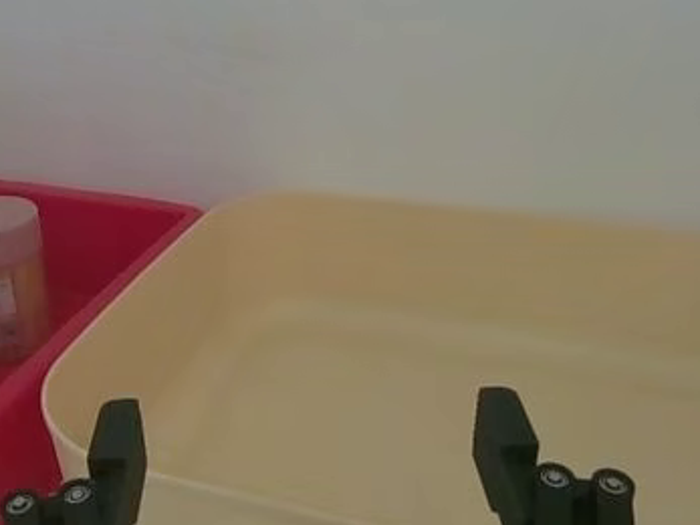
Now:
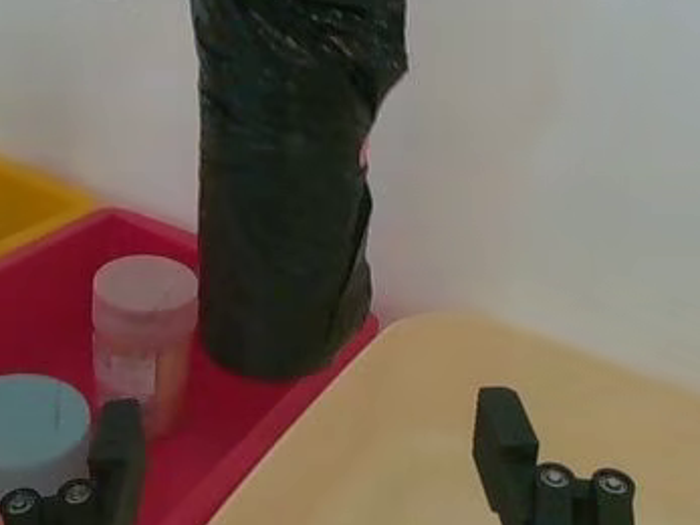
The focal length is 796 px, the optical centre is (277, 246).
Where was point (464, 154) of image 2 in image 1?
[243, 54]
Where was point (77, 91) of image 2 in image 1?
out of view
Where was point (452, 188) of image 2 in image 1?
[241, 87]
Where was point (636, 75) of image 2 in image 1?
out of view
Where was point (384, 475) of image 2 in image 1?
[236, 342]
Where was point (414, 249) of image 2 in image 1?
[224, 150]
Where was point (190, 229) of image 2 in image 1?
[31, 184]
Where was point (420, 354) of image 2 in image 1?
[244, 232]
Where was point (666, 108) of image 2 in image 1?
out of view
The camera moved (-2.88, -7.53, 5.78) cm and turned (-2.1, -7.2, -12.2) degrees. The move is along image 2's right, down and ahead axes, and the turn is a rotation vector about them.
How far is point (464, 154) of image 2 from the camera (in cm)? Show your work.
Match in image 1: (243, 54)
Lens distortion: small
Without the rotation = (243, 54) rotated by (2.1, 7.2, 12.2) degrees = (388, 30)
Shift in y = 30 - 154 = -124 px
Pixels from centre = 30 - 246 = -216 px
Depth = (focal length * move down - pixels from centre * move ahead) / shift = (796 * (-7.53) - (-216) * 5.78) / (-124) = (-5993.88 - (-1248.48)) / (-124) = -4745.4 / (-124) = 38.3 cm
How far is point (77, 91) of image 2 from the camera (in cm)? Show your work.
Match in image 1: out of view, so can't triangulate
Depth ~ 48.0 cm
